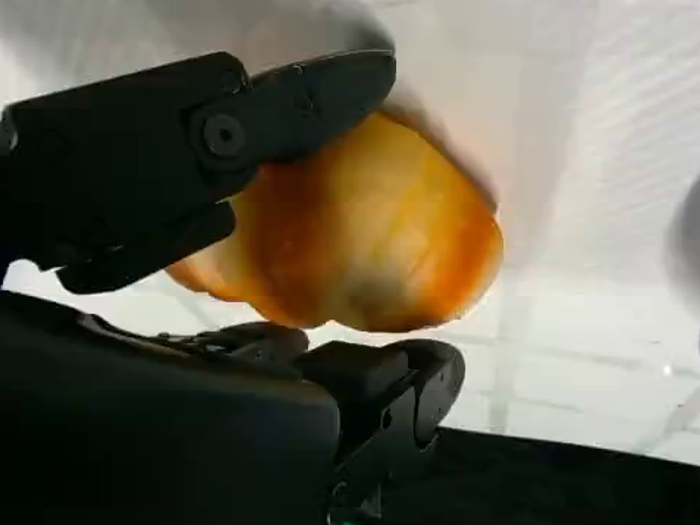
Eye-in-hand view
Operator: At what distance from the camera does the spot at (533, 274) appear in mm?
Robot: 196
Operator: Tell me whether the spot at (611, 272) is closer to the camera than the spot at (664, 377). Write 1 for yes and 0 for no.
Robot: 1
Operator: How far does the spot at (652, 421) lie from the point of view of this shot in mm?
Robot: 318
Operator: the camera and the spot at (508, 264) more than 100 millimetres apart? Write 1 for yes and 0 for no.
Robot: 1
